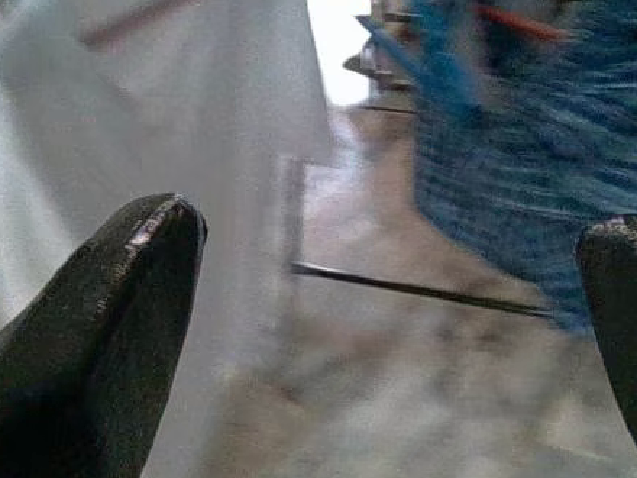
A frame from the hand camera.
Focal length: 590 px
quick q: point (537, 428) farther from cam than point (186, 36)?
yes
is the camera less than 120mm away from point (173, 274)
yes
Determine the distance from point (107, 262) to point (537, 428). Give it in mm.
approximately 946mm
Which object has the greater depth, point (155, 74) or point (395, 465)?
point (395, 465)
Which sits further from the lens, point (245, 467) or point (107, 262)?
point (245, 467)
